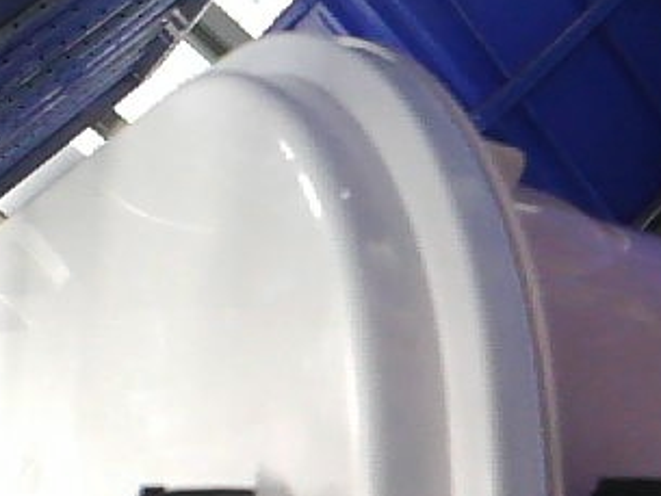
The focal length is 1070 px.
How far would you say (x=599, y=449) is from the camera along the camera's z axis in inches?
4.77

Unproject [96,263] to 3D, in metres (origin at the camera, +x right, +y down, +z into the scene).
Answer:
(-0.036, 0.002, 0.168)

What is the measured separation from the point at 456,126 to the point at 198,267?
4.0cm

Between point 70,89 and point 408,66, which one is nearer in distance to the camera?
point 408,66

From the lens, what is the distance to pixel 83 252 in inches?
6.87

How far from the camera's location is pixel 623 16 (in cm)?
83.5

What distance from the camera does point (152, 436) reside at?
0.472 ft

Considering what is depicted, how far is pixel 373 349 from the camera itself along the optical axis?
4.25 inches

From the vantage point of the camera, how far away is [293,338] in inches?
4.59

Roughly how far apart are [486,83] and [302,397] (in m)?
0.726

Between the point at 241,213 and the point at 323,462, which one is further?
the point at 241,213

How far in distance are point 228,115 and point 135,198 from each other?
0.031 m

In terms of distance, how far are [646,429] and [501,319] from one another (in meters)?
0.031

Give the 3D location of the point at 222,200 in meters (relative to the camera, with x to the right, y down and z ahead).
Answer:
(-0.013, -0.006, 0.135)

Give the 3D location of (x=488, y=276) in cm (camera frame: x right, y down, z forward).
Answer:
(1.6, 0.3, 11.0)

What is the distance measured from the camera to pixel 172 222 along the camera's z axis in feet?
0.484

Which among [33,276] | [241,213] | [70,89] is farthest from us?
[70,89]

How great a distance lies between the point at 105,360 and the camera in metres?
0.161

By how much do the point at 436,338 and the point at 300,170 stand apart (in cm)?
2.5

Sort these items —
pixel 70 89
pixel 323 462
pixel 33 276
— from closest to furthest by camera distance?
1. pixel 323 462
2. pixel 33 276
3. pixel 70 89

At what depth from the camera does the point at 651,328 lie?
0.133 meters

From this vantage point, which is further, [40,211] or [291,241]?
[40,211]

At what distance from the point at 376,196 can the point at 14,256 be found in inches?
4.30
